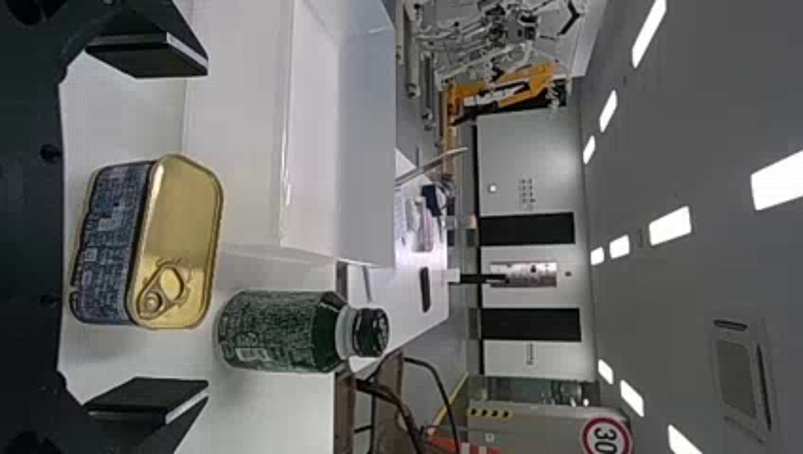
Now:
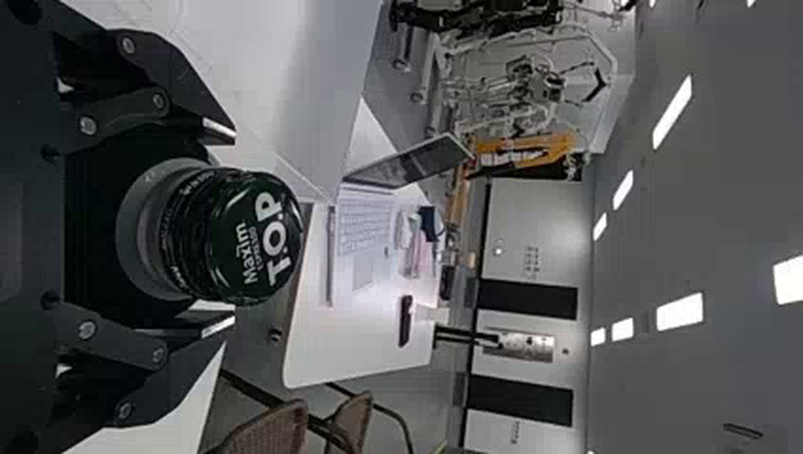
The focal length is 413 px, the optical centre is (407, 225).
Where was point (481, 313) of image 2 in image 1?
[484, 250]
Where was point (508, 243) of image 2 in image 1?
[501, 179]
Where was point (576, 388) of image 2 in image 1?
[582, 306]
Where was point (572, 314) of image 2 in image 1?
[571, 238]
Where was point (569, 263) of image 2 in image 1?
[562, 189]
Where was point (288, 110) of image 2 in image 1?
[343, 198]
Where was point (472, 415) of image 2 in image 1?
[488, 345]
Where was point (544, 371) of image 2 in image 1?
[550, 295]
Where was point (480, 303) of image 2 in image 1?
[482, 241]
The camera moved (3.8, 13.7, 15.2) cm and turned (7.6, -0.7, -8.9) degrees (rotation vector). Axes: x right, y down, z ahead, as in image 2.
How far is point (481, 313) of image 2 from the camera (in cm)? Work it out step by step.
Same point in image 1: (484, 250)
Lens distortion: small
Without the rotation = (484, 250) rotated by (-7.6, 0.7, 8.9) degrees = (482, 318)
Disparity in y = 318 - 313 = 5 px, too small to triangulate
Depth by eye: about 751.3 cm
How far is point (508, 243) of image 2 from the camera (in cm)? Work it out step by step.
Same point in image 1: (501, 179)
Lens distortion: small
Without the rotation = (501, 179) rotated by (-7.6, 0.7, 8.9) degrees = (508, 249)
Disparity in y = 249 - 243 = 6 px, too small to triangulate
Depth by eye: about 760.0 cm
